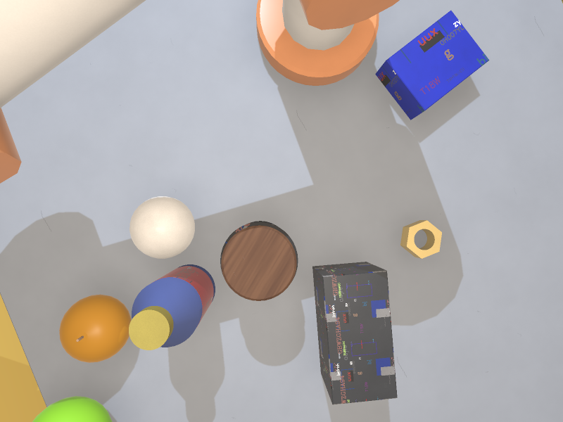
### how much further is the nut seen at (431,242) than the jar seen at (259,261) from the cam
I need it in mm. No need to be exact.
118 millimetres

### I'd like to know which is nearer the camera: the box seen at (355,332) or the bottle seen at (171,307).
The bottle

### What margin of depth does point (426,224) have over point (286,278) (mm)? No need to be exact.
109 millimetres

### Calculate the distance from the jar seen at (259,261) to point (286,278). I need it in mm. No need to be exact.
28 millimetres

### Can you tell how far point (67,181) is from the camera (mm)? No need to be exact.
437 millimetres

### Depth estimate for point (538,351), please. I need it in mm. No need to be exact.
461 millimetres

### Point (19,98) — depth (mm)? No need to be exact.
436 millimetres

### What's the z-distance of point (213,54) from the camera (mm)? No need to be exact.
448 millimetres

